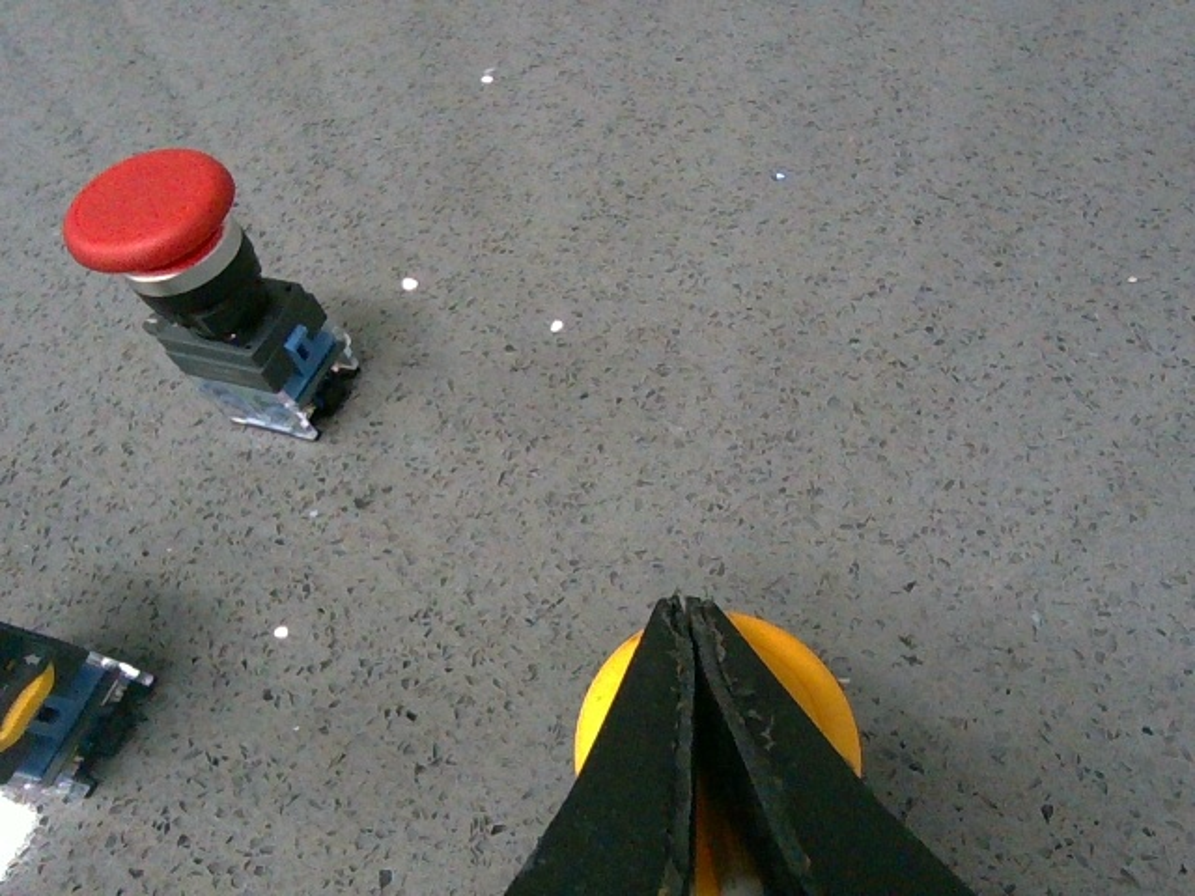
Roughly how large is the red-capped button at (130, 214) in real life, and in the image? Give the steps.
Actual size ~ 3.8 cm
Endpoints: (64, 228), (235, 194)
Size in pixels = sqrt((235 - 64)**2 + (228 - 194)**2) = 174 px
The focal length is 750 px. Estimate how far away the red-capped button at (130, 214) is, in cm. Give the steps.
Distance = focal length * actual size / size in pixels = 750 * 3.8 / 174 = 16.4 cm
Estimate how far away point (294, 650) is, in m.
0.19
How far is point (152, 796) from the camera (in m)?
0.18
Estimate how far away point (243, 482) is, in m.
0.22
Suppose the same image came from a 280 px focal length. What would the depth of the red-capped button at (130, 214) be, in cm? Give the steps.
Distance = focal length * actual size / size in pixels = 280 * 3.8 / 174 = 6.1 cm
